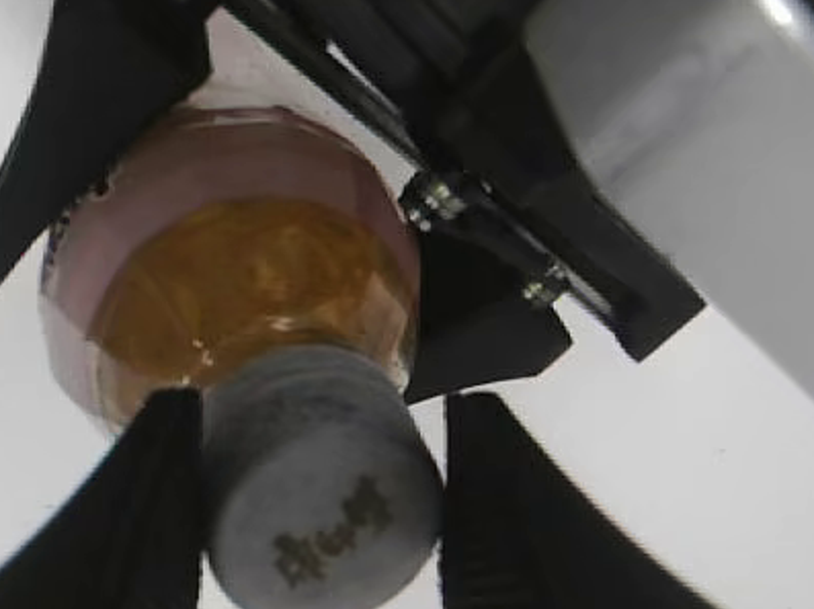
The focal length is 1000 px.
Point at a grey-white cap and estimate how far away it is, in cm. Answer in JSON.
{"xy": [318, 517], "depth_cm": 10.6}
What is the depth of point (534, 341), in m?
0.172
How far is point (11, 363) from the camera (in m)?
0.323
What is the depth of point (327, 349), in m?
0.120
